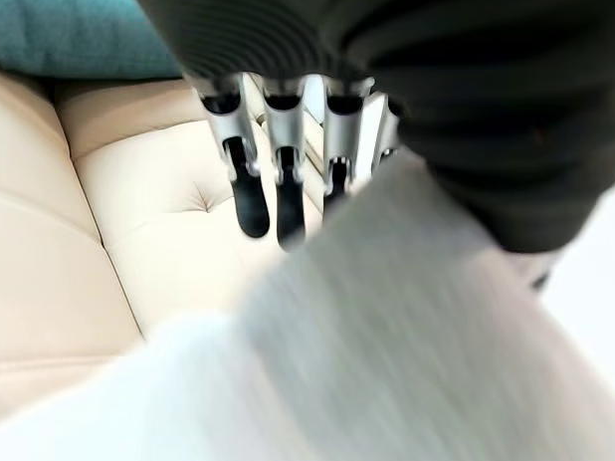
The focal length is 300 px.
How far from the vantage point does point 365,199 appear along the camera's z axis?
0.076m

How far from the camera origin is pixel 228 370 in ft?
0.247

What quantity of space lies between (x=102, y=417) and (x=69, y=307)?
340 millimetres

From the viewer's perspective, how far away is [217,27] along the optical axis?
0.069 m

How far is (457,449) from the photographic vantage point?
64mm

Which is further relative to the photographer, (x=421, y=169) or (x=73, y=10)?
(x=73, y=10)

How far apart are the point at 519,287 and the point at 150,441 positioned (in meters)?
0.098

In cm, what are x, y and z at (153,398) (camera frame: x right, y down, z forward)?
(-4.0, 4.4, 7.9)

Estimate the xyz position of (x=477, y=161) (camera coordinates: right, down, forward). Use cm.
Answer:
(3.0, -1.2, 5.3)

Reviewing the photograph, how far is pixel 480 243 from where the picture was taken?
0.224ft

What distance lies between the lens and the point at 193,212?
532 millimetres

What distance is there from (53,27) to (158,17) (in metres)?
0.595

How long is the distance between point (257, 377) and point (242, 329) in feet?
0.042

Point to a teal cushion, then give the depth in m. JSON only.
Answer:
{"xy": [71, 30], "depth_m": 0.490}

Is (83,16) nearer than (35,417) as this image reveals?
No

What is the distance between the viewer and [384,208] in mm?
74

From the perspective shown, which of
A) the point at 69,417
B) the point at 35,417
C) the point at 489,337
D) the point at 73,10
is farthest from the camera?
the point at 73,10

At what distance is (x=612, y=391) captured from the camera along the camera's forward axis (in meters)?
0.059
